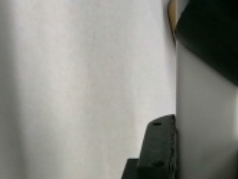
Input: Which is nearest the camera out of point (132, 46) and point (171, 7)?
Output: Point (132, 46)
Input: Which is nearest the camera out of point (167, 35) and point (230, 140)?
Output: Point (230, 140)
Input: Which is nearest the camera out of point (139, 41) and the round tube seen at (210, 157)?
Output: The round tube seen at (210, 157)
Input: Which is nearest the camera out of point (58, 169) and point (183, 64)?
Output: Point (183, 64)
